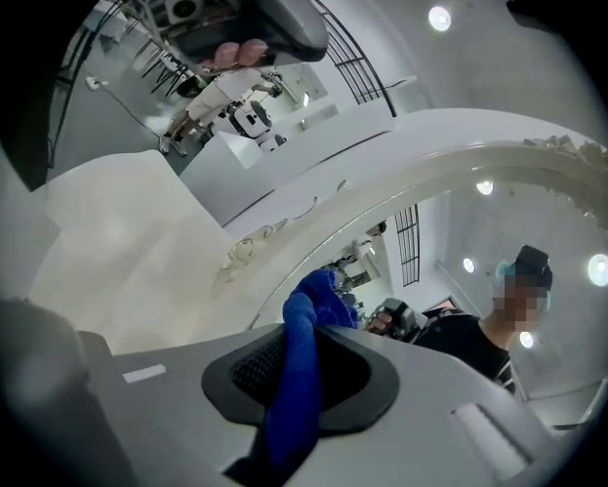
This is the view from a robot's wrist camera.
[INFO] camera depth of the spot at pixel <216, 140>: 839 millimetres
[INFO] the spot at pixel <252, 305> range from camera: 175 millimetres
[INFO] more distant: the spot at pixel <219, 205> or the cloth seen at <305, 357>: the spot at pixel <219, 205>
